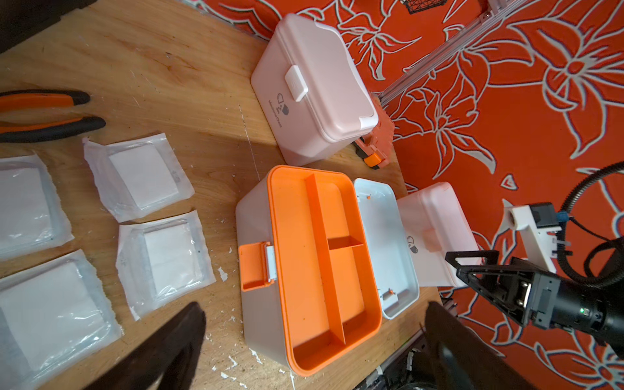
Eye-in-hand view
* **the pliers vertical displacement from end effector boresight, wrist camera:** 35 mm up
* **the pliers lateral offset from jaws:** 279 mm left
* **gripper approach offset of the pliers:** 197 mm
